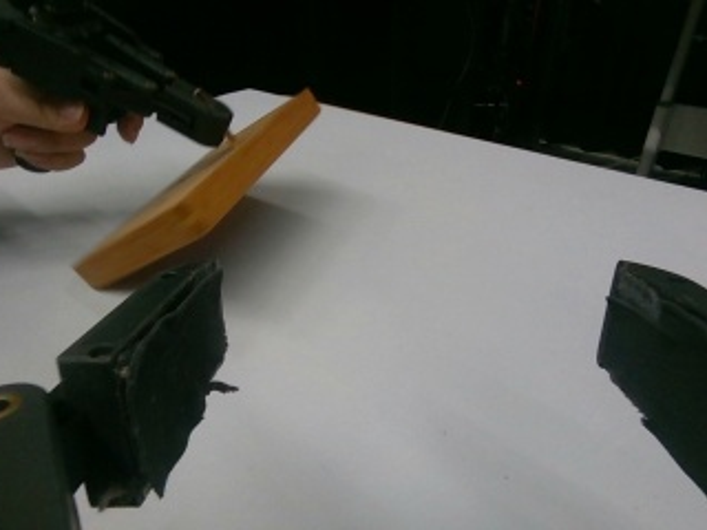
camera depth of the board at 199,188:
0.250 metres
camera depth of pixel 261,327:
0.276 metres
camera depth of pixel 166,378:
0.073 metres
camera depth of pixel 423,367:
0.246 metres
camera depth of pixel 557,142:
1.759 metres
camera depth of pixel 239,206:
0.407 metres
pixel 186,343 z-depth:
0.080 metres
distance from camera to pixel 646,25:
1.463 metres
